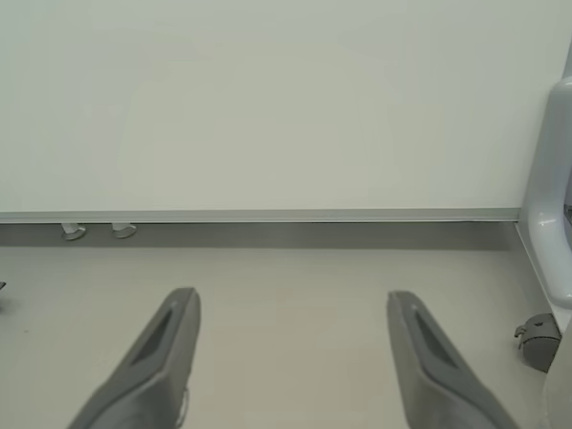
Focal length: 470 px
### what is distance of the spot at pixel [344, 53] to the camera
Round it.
20in

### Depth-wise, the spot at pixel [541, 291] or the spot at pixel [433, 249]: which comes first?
the spot at pixel [541, 291]

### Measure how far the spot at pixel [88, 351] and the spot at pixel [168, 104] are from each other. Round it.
12in

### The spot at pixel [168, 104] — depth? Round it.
22in

